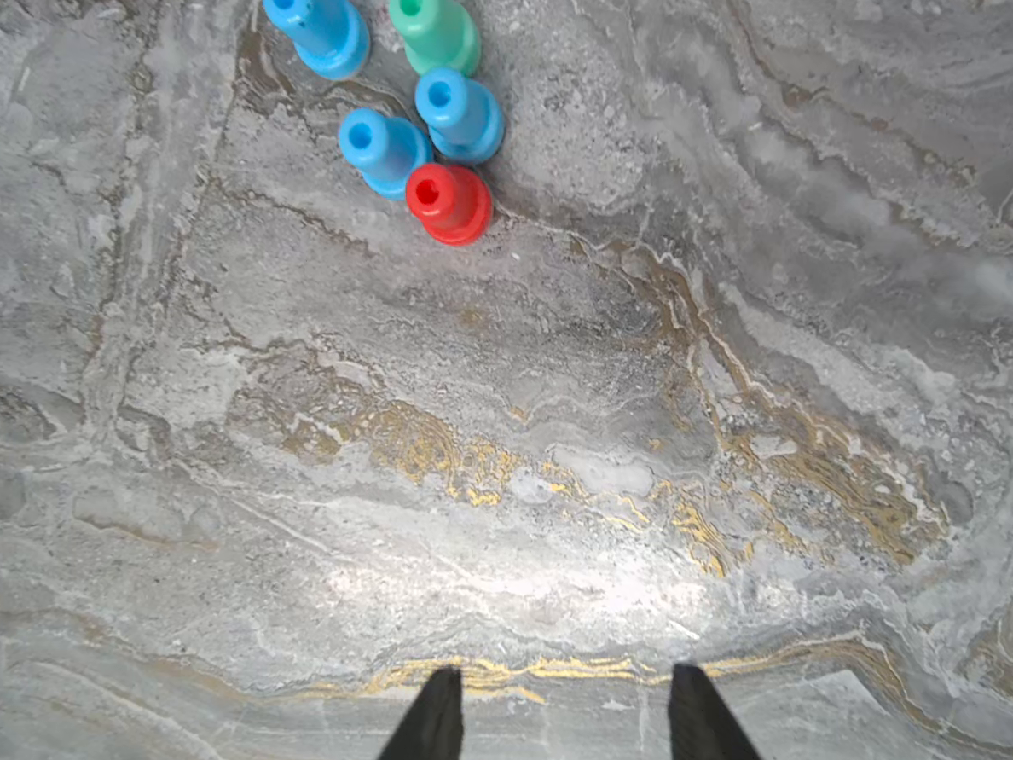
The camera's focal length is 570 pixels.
Measured across, the red cap at pixel (x=451, y=200) comes to 3.1 centimetres.
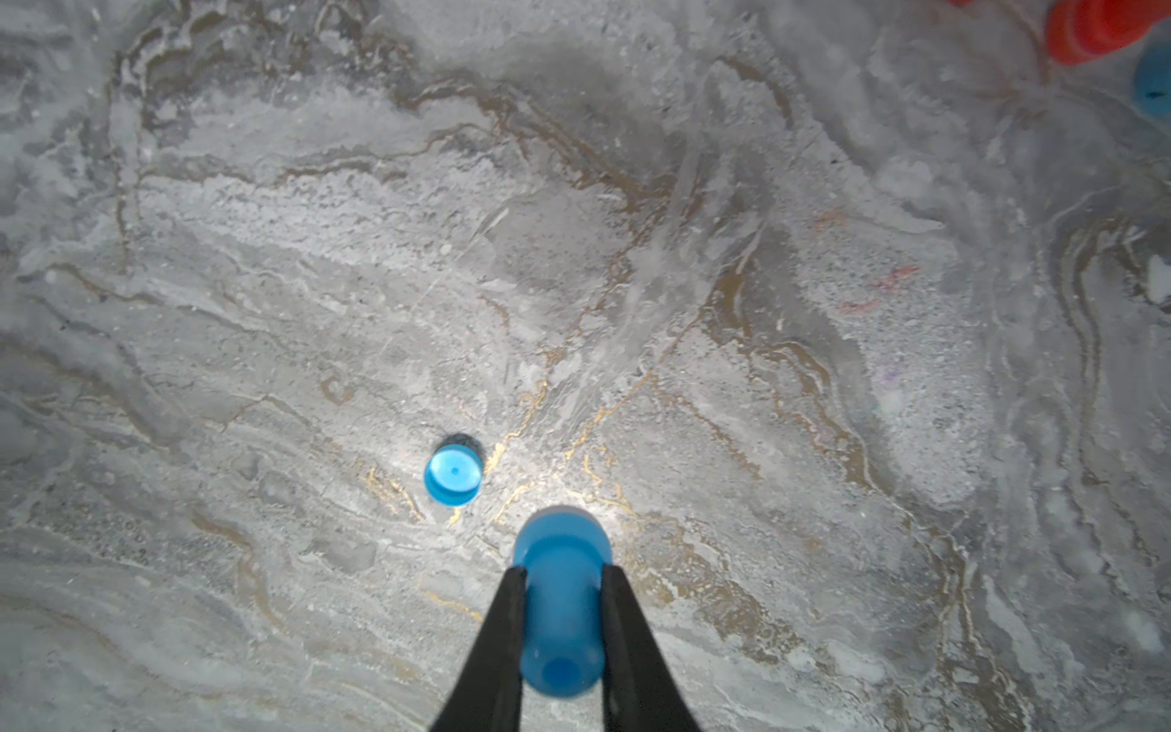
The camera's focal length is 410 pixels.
Measured across, the blue cap at pixel (x=453, y=474) comes to 2.5 centimetres.
